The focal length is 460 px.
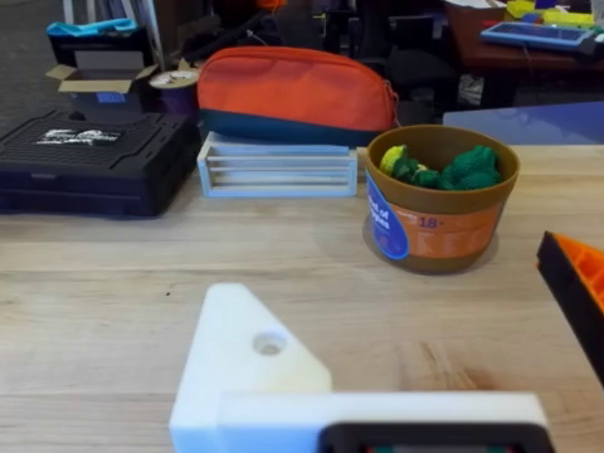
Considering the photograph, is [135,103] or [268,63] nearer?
[268,63]

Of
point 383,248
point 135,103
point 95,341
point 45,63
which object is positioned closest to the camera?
point 95,341

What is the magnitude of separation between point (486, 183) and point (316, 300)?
18.7 cm

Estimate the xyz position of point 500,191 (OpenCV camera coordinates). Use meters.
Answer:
(0.166, -0.029, 0.375)

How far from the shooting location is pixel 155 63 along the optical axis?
2998mm

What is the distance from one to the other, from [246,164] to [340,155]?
0.12 m

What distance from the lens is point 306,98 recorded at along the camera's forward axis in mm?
540

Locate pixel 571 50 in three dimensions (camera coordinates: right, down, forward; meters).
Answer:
(0.785, -0.510, 1.294)

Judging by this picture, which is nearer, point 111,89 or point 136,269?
point 136,269

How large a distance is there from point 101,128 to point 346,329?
1.365 feet

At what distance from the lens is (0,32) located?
4525 millimetres

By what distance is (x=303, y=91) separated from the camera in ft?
1.77

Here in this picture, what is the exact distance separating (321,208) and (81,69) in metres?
3.19

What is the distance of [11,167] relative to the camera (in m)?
0.51

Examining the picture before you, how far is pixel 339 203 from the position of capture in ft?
1.76

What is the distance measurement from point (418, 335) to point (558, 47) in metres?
1.30

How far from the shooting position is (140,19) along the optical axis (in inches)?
116.46

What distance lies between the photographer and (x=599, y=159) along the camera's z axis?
1.983 ft

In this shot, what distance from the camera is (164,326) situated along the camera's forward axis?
1.281ft

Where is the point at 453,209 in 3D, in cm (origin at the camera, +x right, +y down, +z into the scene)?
(12.7, -1.4, 37.5)

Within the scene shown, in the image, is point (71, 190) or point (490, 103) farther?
point (490, 103)

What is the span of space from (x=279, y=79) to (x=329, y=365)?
34.3cm

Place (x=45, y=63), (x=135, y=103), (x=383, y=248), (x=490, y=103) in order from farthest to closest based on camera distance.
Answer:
(x=45, y=63)
(x=135, y=103)
(x=490, y=103)
(x=383, y=248)
